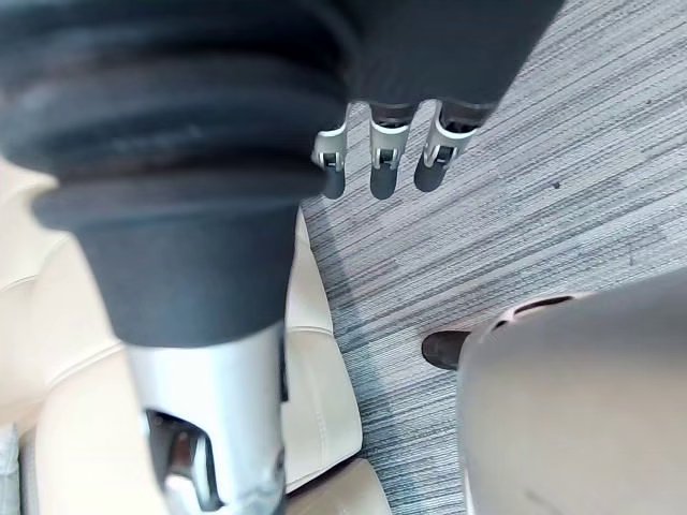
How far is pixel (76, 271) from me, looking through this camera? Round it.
18 inches
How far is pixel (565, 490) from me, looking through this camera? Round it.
4 inches
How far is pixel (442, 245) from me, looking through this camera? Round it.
25 inches
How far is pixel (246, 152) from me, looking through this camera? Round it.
2 inches
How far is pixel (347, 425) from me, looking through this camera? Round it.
20 inches
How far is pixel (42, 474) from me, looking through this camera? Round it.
15 inches
